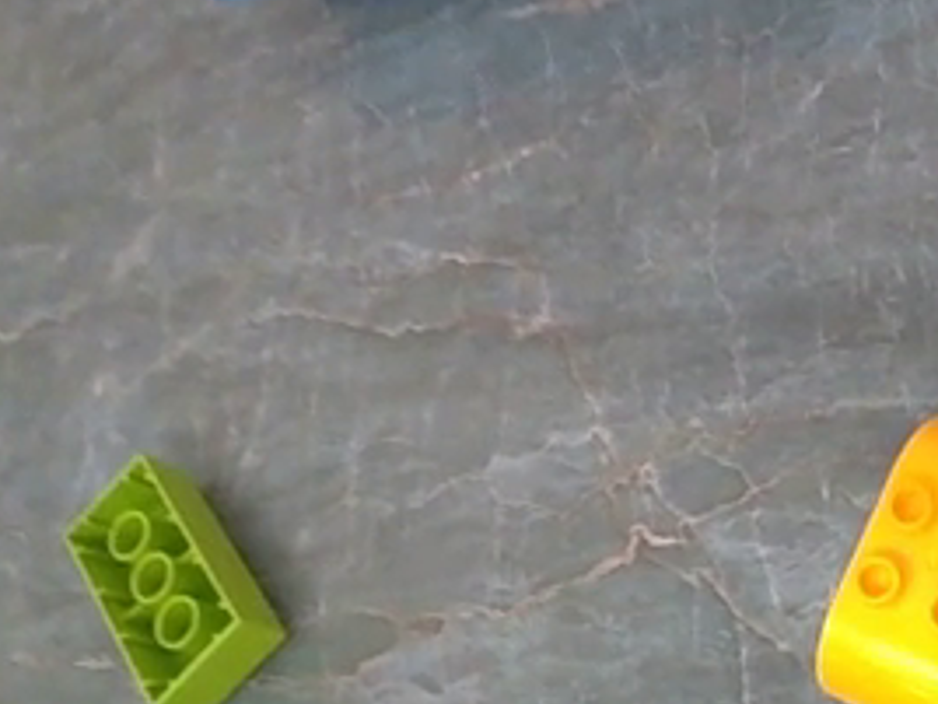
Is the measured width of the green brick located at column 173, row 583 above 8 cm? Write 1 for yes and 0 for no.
0

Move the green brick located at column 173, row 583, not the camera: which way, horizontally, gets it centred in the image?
Right

